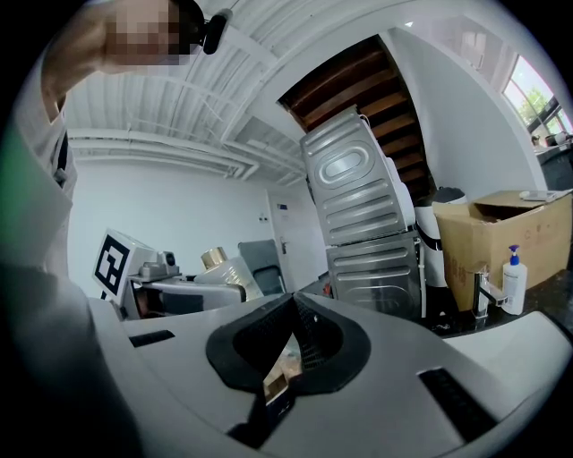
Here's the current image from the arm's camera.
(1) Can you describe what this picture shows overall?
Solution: A wide-angle view from a gripper looks out over a room with white walls and a white beamed ceiling. Two stacked metal panels stand near the middle, with a cardboard box and a pump bottle to the right and a cube with a black-and-white marker to the left. A person is partly visible at the upper left, with the face blurred out.
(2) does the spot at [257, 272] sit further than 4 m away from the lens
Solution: No
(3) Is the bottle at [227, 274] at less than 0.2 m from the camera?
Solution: Yes
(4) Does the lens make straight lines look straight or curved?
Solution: Curved, like a fisheye
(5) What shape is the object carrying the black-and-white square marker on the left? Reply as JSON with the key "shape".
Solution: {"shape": "cube"}
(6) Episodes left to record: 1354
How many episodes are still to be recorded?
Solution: 1354 episodes
